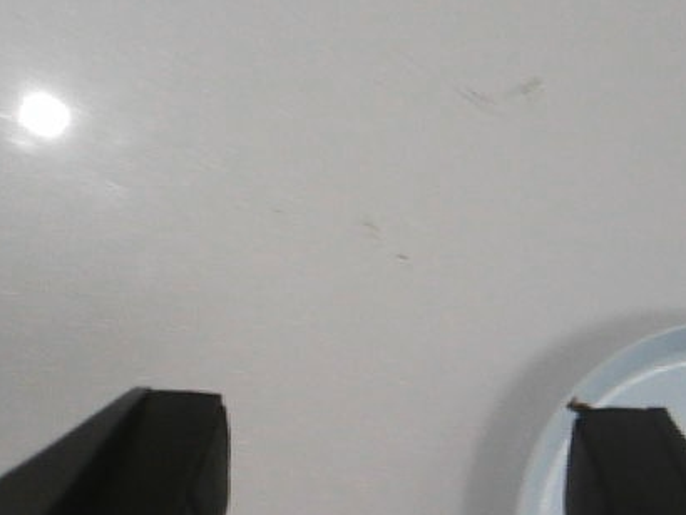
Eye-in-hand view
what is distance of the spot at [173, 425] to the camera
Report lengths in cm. roughly 11 cm
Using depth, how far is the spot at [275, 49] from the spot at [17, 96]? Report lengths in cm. roughly 10 cm
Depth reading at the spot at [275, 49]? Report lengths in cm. roughly 35 cm
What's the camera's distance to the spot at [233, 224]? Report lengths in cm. roughly 34 cm
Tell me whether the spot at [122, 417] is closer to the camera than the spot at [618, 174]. yes
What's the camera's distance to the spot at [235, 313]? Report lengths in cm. roughly 33 cm
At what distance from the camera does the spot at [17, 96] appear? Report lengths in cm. roughly 35 cm
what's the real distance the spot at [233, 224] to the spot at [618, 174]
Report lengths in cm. roughly 16 cm
